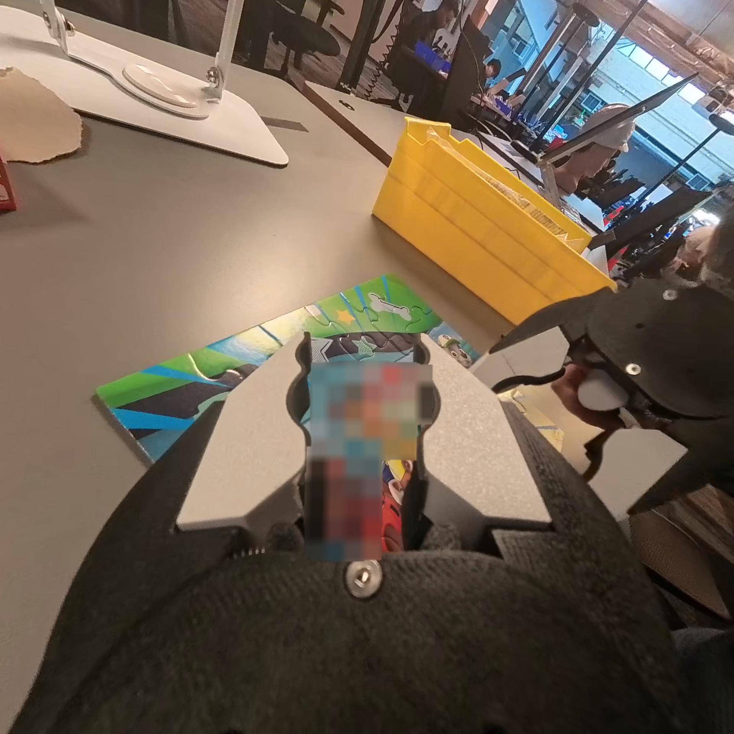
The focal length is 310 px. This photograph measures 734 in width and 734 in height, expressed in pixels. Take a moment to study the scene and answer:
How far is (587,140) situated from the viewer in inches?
30.46

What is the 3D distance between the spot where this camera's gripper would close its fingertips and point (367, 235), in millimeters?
240

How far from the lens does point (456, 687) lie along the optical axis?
40mm

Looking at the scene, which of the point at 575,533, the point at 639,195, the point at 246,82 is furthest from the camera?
the point at 639,195

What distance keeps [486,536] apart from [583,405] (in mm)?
165

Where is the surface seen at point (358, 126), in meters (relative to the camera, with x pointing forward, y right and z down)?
(0.571, -0.015, -0.446)

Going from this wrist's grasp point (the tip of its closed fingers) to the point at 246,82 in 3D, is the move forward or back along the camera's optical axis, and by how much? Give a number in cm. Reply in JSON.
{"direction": "forward", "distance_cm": 31.0}

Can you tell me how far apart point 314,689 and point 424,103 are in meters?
4.534

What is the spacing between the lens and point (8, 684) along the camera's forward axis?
0.084 meters

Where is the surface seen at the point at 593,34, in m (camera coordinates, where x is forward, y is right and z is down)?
(4.103, 3.013, -4.424)

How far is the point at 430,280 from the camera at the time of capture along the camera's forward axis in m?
0.359

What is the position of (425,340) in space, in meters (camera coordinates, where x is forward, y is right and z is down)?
(0.125, 0.024, -0.011)

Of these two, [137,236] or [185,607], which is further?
[137,236]

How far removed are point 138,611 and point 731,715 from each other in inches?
14.18

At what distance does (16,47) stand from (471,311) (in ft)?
1.503

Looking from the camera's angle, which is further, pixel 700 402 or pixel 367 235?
pixel 367 235

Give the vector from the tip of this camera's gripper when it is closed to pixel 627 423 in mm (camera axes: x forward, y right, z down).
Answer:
(38, 160, 50)

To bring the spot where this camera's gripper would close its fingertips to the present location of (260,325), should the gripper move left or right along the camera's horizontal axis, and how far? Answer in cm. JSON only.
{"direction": "left", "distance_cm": 6.9}

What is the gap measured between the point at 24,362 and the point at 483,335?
344 millimetres

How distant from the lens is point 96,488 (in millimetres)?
116

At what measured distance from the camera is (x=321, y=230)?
308 millimetres

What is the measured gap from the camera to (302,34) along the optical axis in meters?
2.005

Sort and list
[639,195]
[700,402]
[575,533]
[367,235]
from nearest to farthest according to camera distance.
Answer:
1. [575,533]
2. [700,402]
3. [367,235]
4. [639,195]

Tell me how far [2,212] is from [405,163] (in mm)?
324

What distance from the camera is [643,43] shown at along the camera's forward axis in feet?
13.373

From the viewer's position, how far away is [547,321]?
0.181 metres
